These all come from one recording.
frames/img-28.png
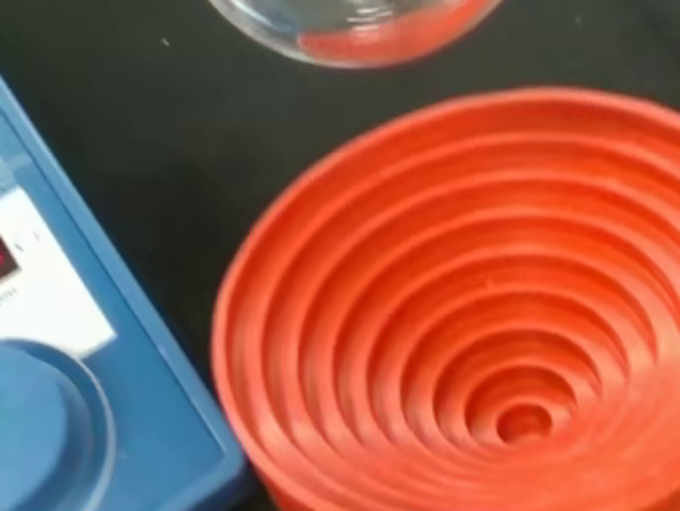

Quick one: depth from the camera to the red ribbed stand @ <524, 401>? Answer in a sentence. Seen from the camera, the red ribbed stand @ <524, 401> lies at a depth of 237 mm.
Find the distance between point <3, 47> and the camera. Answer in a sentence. In this image, the depth of point <3, 47> is roughly 381 mm.
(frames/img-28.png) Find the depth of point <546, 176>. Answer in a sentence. The estimated depth of point <546, 176> from the camera is 228 mm.
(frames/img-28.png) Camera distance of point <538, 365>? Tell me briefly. Point <538, 365> has a depth from the camera of 236 mm.
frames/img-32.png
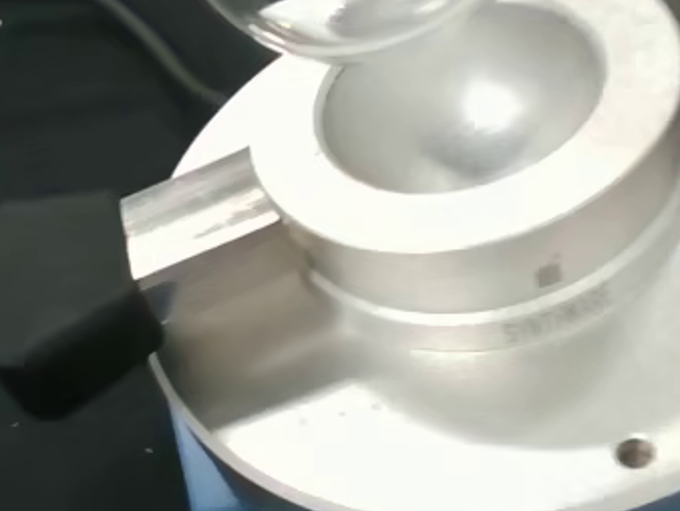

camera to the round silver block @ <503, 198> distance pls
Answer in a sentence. From the look of it, the round silver block @ <503, 198> is 202 mm from the camera.
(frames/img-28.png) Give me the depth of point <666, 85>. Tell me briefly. Point <666, 85> appears at a camera distance of 299 mm.
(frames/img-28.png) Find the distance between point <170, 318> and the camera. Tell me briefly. The range from the camera to point <170, 318> is 289 mm.
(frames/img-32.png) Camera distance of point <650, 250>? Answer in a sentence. The estimated depth of point <650, 250> from the camera is 212 mm.
